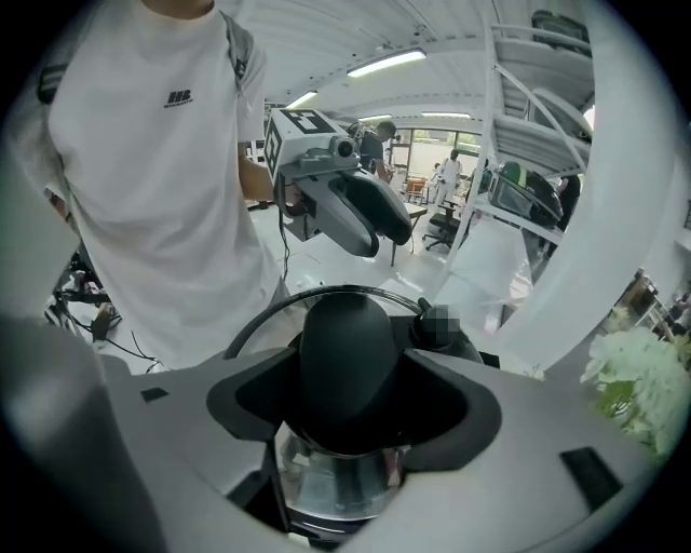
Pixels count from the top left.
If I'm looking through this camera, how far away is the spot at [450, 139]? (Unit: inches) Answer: 155.1 in
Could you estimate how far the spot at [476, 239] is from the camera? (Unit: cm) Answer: 127.5 cm
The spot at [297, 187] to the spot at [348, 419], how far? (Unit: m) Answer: 0.179 m
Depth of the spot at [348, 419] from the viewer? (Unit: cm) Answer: 6.8 cm
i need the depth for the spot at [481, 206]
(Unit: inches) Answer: 24.8 in
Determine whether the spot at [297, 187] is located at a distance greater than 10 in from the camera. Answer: nope
